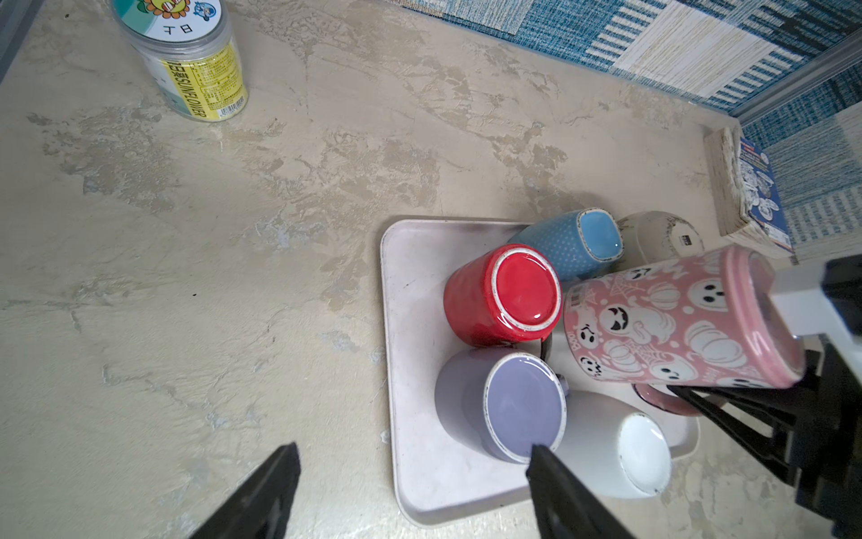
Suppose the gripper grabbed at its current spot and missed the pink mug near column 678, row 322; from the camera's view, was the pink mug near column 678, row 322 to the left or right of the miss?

Right.

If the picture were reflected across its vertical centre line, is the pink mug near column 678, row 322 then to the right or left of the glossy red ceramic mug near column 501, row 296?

Left.

